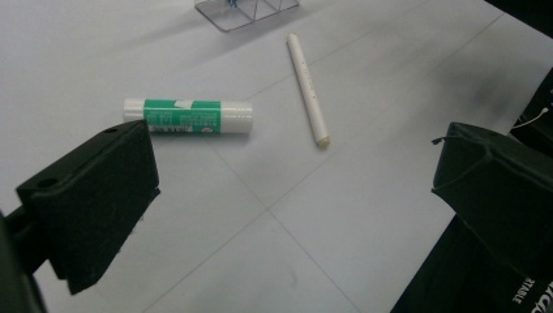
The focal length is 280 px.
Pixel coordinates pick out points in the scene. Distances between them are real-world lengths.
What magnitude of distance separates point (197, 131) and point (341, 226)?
13.2cm

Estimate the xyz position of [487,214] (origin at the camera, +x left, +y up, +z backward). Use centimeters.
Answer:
(-5.2, -1.4, -6.9)

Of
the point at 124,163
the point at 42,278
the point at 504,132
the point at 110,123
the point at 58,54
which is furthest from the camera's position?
the point at 504,132

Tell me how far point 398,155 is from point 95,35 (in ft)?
1.005

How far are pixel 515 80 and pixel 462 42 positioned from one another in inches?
3.34

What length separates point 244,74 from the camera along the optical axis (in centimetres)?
27.6

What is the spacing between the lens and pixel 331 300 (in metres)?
0.183

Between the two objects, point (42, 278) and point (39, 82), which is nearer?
point (42, 278)

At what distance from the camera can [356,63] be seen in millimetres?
322

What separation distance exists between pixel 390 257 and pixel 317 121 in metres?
0.124

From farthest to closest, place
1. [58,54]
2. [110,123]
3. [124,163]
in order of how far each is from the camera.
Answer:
[58,54] > [110,123] > [124,163]

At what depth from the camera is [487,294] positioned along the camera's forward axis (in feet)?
0.679

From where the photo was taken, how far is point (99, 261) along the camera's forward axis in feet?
0.213

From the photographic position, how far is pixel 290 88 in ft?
0.917

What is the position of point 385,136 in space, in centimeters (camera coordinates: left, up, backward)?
(-10.6, 1.9, -27.0)

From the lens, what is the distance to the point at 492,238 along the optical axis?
0.222 feet

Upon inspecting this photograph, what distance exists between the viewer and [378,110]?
0.945 feet

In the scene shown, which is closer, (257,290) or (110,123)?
(257,290)

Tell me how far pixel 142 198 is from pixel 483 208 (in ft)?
0.299

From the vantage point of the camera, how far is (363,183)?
237mm

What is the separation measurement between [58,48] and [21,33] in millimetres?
35

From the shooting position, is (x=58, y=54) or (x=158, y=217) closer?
(x=158, y=217)

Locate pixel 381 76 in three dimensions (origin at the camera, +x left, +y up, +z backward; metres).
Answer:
(-0.120, 0.090, -0.318)
